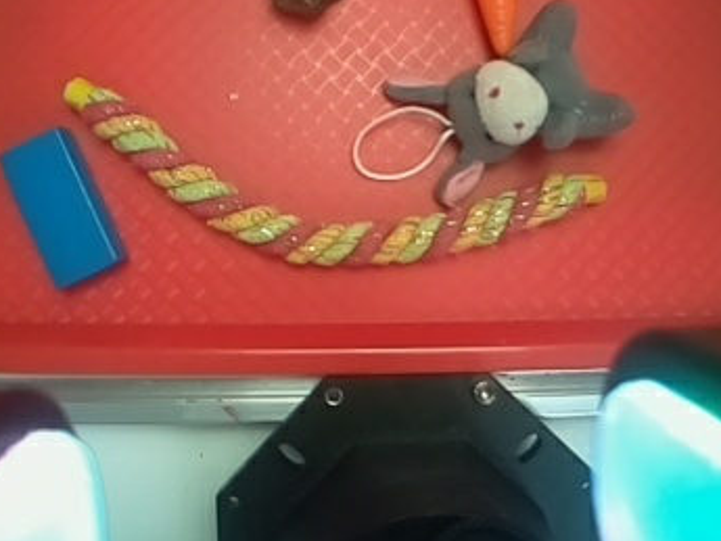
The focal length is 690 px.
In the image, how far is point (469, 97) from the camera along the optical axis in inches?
10.44

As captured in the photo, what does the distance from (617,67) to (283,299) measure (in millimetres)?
175

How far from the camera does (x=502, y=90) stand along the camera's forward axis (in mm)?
251

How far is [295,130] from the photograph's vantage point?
0.287 m

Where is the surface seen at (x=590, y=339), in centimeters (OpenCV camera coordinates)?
(9.4, 2.8, 28.6)

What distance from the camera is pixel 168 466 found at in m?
0.295

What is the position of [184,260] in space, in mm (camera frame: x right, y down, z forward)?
(-73, -4, 288)

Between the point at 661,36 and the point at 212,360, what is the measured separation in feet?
0.774

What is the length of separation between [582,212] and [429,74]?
0.287 feet

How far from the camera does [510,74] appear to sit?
253 mm

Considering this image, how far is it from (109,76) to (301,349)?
0.141m

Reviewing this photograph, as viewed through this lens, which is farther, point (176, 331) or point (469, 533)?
point (176, 331)

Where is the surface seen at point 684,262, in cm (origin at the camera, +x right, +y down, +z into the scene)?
(13.9, -0.3, 29.5)

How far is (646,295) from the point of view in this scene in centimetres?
29.5

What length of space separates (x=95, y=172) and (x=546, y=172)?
190 mm

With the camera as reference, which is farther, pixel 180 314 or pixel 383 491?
pixel 180 314

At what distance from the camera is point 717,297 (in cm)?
29.6

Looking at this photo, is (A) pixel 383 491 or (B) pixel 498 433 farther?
(B) pixel 498 433

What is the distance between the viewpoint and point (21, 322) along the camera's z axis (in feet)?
0.943

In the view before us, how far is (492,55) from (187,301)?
0.166m

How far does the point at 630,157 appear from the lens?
0.292m
